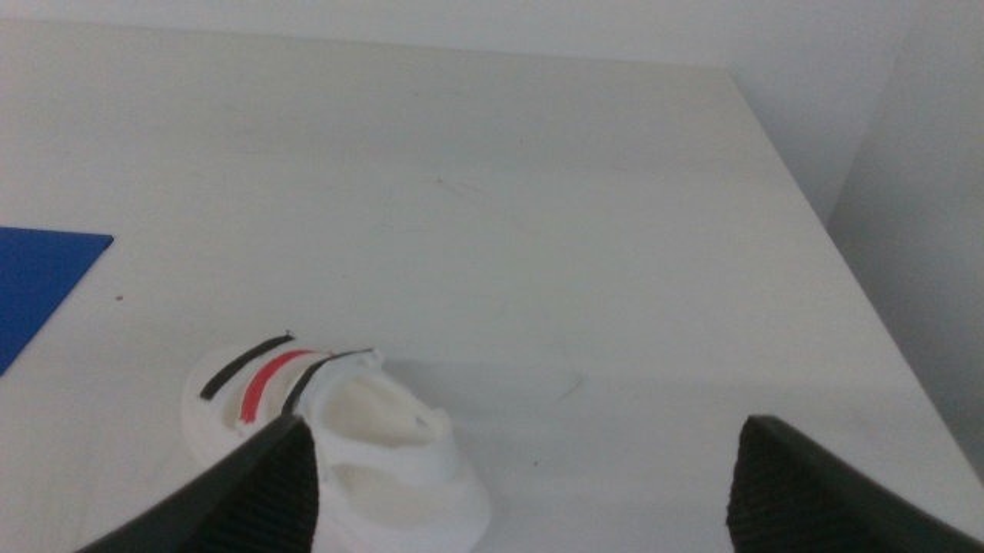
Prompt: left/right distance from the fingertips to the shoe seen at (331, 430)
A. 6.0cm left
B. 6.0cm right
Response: A

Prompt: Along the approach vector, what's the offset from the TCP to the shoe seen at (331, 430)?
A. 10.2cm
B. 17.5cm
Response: A

